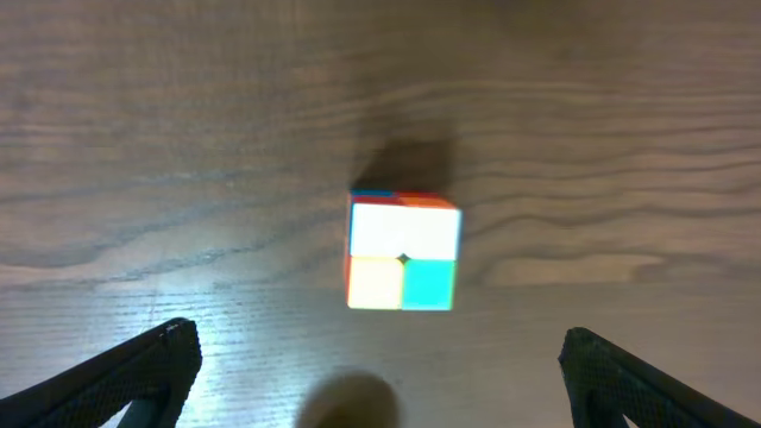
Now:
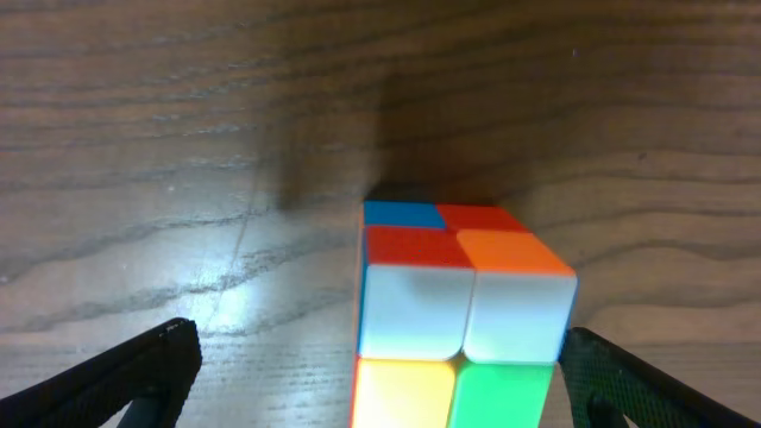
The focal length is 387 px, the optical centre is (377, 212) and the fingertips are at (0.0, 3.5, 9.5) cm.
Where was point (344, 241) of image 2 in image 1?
[333, 217]
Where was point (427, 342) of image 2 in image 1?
[387, 246]
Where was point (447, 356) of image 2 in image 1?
[397, 255]
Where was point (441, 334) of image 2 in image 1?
[394, 242]
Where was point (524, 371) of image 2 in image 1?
[439, 264]
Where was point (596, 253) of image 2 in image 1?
[490, 224]
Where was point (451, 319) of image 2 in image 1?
[398, 233]
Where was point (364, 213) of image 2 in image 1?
[347, 194]
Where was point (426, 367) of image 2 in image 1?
[387, 261]
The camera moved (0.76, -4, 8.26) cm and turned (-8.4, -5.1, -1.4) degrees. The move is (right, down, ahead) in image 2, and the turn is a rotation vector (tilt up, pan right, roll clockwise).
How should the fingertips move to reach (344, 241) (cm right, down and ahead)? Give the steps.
Same point in image 1: (333, 217)
Lens distortion: small
With the camera's turn undone = (333, 217) rotated by (8.4, 5.1, 1.4) degrees = (368, 159)
Shift in y = 159 − 241 = -82 px
Pixels from centre = 159 − 212 = -53 px
Depth = (focal length × move down − pixels from centre × move ahead) ÷ shift = (387 × (-4) − (-53) × 8.26) ÷ (-82) = (-1548 − (-437.78)) ÷ (-82) = -1110.22 ÷ (-82) = 13.5 cm
Right of the camera = (x − centre x) × depth ÷ focal length = (344 − 377) × 13.5 ÷ 387 = -1.2 cm
Down from the camera = (y − centre y) × depth ÷ focal length = (241 − 212) × 13.5 ÷ 387 = 1.0 cm
From the fingertips = (right, down, depth) − fingertips = (-1.2, 1.0, 13.5) − (0.0, 3.5, 9.5) = (-1.2, -2.5, 4.0) cm
Between the fingers? no
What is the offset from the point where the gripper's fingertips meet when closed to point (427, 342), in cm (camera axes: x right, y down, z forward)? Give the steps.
Same point in image 1: (387, 246)
Lens distortion: small
With the camera's turn undone = (387, 246) rotated by (8.4, 5.1, 1.4) degrees = (421, 190)
Shift in y = 190 − 342 = -152 px
Pixels from centre = 190 − 212 = -22 px
Depth = (focal length × move down − pixels from centre × move ahead) ÷ shift = (387 × (-4) − (-22) × 8.26) ÷ (-152) = (-1548 − (-181.72)) ÷ (-152) = -1366.28 ÷ (-152) = 9.0 cm
Right of the camera = (x − centre x) × depth ÷ focal length = (427 − 377) × 9.0 ÷ 387 = 1.2 cm
Down from the camera = (y − centre y) × depth ÷ focal length = (342 − 212) × 9.0 ÷ 387 = 3.0 cm
From the fingertips = (right, down, depth) − fingertips = (1.2, 3.0, 9.0) − (0.0, 3.5, 9.5) = (1.2, -0.5, -0.5) cm
Between the fingers? yes
